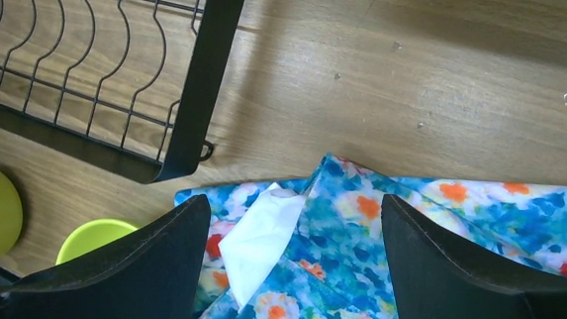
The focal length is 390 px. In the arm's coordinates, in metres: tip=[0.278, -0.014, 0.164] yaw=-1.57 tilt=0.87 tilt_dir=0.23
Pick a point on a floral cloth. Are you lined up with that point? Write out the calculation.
Floral cloth: pixel (562, 230)
Where the gripper would land if it went straight down: (346, 176)
Error right in the picture ~ 0.138 m
Error up in the picture ~ -0.035 m
Picture right, in the arm's axes = (cos(yaw), sin(yaw)) = (cos(-1.57), sin(-1.57)) = (0.001, -1.000)
Picture up, in the arm's axes = (-sin(yaw), cos(yaw)) = (1.000, 0.001)
Move = error right * picture right + error up * picture up = 0.138 * (0.001, -1.000) + (-0.035) * (1.000, 0.001) = (-0.035, -0.138) m
Target = tip + move = (0.278, -0.014) + (-0.035, -0.138) = (0.243, -0.152) m
Length of the move = sqrt((-0.035)**2 + (-0.138)**2) = 0.142 m
Lined up (within 0.02 m)? 0.142 >= 0.02, so no
